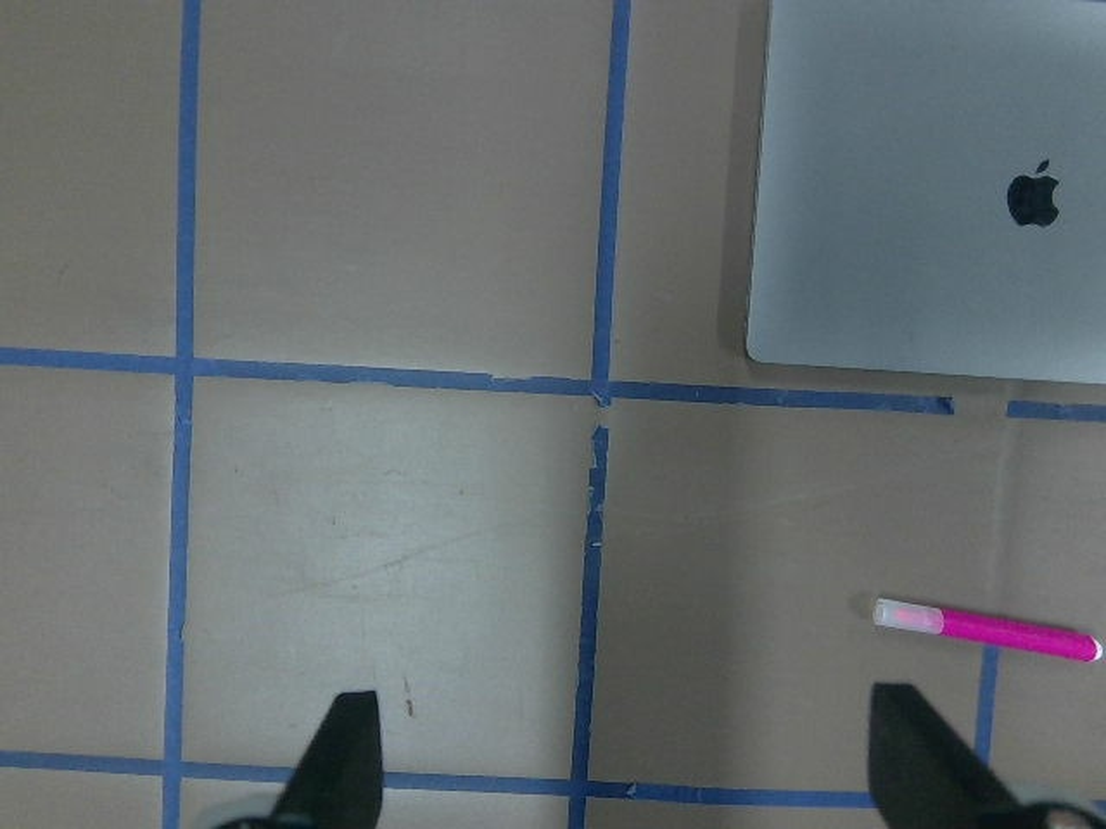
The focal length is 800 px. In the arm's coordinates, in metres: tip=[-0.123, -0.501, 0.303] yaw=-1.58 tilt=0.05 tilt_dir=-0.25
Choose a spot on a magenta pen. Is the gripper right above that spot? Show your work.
Magenta pen: pixel (985, 629)
Spot straight below the gripper: (573, 486)
Error right in the picture ~ 0.238 m
Error up in the picture ~ -0.086 m
Picture right, in the arm's axes = (cos(yaw), sin(yaw)) = (cos(-1.58), sin(-1.58)) = (-0.009, -1.000)
Picture up, in the arm's axes = (-sin(yaw), cos(yaw)) = (1.000, -0.009)
Move = error right * picture right + error up * picture up = 0.238 * (-0.009, -1.000) + (-0.086) * (1.000, -0.009) = (-0.088, -0.237) m
New position = tip + move = (-0.123, -0.501) + (-0.088, -0.237) = (-0.211, -0.738) m
Length of the move = sqrt((-0.088)**2 + (-0.237)**2) = 0.253 m
Lined up (within 0.02 m)? 0.253 >= 0.02, so no
